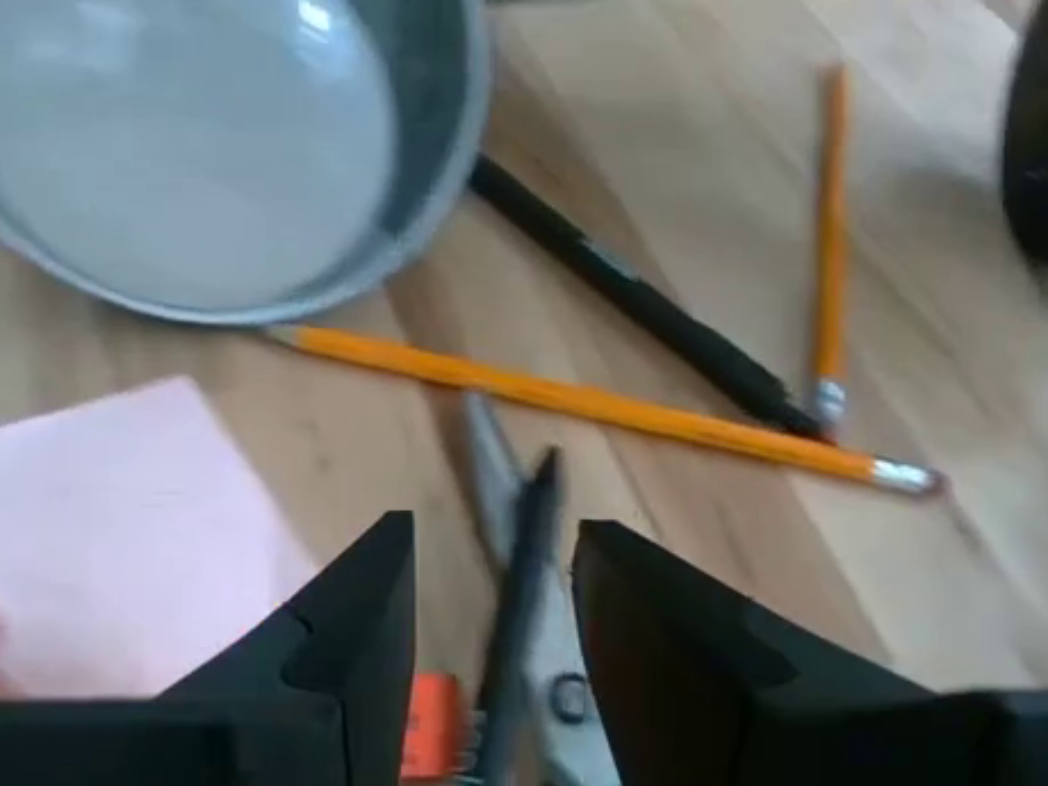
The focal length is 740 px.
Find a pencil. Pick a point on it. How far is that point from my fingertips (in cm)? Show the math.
Where the fingertips would meet: at (504, 536), depth ≈ 10.9 cm
Pencil: at (572, 399), depth ≈ 19.7 cm
Forward = object depth - fingertip depth = 19.7 - 10.9 = 8.8 cm
Right of the fingertips ≈ 2.7 cm
Down from the fingertips ≈ -2.1 cm
Total distance = √(forward² + right² + down²) = √(8.8² + 2.7² + (-2.1)²) = 9.4 cm
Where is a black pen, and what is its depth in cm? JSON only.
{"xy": [725, 365], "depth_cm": 20.5}
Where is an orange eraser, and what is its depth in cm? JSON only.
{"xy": [431, 732], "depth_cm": 15.3}
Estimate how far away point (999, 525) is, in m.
0.191
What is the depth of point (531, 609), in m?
0.169
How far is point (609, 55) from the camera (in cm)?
28.2
